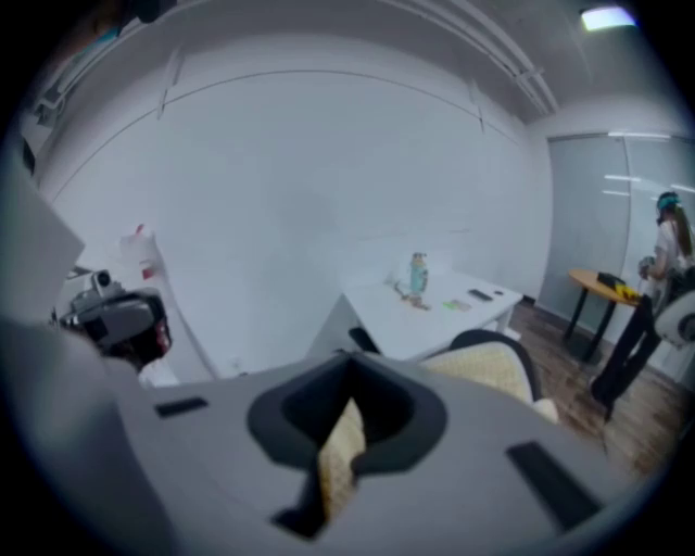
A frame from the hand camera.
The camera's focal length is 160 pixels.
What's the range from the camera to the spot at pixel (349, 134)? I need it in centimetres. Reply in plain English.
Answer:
The photo places the spot at pixel (349, 134) at a depth of 77.2 centimeters.
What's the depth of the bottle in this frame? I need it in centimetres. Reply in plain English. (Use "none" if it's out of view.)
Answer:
The bottle has a depth from the camera of 89.6 centimeters.
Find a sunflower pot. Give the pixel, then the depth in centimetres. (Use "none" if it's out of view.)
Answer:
none
